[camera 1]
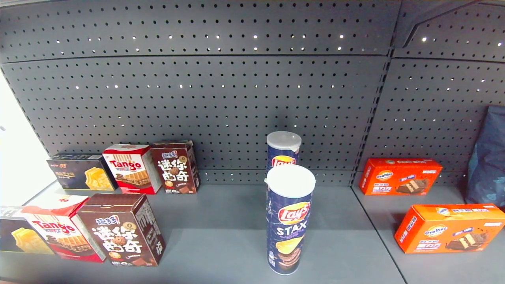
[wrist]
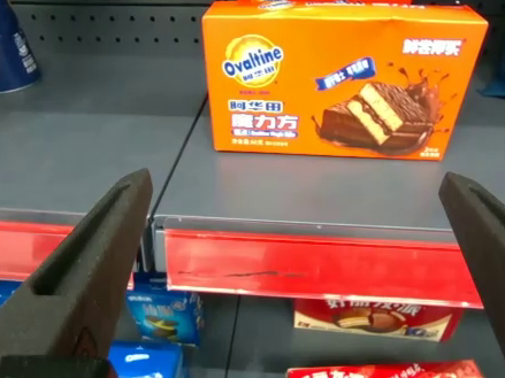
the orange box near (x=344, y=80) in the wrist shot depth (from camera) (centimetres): 27
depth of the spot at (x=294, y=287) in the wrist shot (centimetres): 25
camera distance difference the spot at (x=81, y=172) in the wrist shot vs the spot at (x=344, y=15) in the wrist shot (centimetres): 5
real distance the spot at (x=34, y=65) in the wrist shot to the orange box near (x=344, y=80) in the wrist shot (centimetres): 35
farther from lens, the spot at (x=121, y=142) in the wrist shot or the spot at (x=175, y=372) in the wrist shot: spot at (x=175, y=372) in the wrist shot
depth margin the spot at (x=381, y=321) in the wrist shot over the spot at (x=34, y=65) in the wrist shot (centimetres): 17
